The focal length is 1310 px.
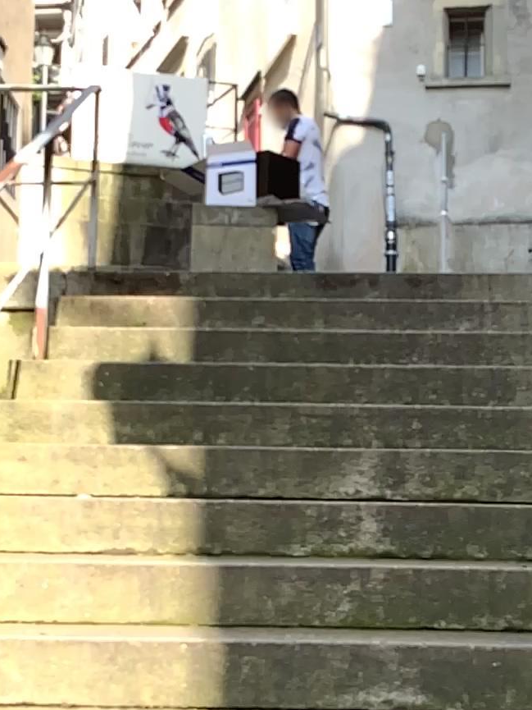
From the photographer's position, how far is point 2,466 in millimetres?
4170

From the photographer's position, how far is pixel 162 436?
171 inches

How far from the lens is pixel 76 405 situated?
4.61m

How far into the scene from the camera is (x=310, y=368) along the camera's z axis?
16.1 ft

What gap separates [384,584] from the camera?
3.44 metres

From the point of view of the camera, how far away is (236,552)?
361 cm
